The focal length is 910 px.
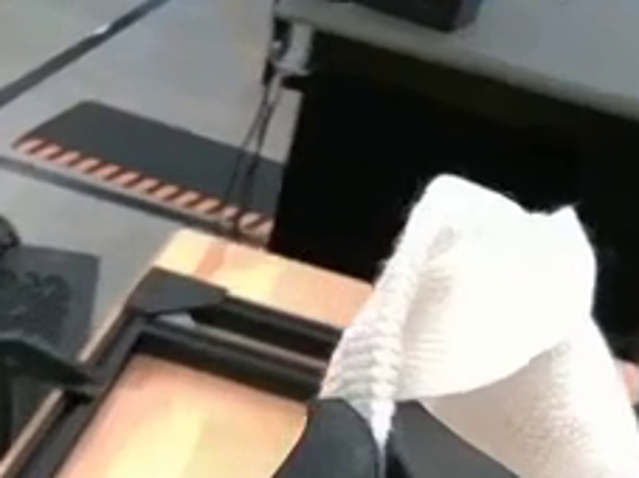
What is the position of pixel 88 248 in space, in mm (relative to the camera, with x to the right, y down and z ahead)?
(-579, 26, 2270)

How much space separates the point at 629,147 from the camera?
966 mm

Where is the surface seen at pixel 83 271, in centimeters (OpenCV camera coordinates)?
(-31.0, 4.3, 118.3)

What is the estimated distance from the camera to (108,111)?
2.99 meters

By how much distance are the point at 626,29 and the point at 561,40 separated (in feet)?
0.59

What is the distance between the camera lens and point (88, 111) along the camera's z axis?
295.6 centimetres

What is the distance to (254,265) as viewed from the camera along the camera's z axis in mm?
750

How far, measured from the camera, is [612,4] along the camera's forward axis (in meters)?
1.29

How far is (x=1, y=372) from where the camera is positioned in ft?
1.81

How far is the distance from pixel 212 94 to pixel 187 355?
9.266ft

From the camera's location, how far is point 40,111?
287.7cm

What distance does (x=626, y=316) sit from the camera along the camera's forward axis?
1.04 m

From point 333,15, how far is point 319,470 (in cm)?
91.8

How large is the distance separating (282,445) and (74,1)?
142.68 inches

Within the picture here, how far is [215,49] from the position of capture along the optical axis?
12.352 ft

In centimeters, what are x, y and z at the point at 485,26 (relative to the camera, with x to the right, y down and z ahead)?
(18.3, -23.4, 103.5)
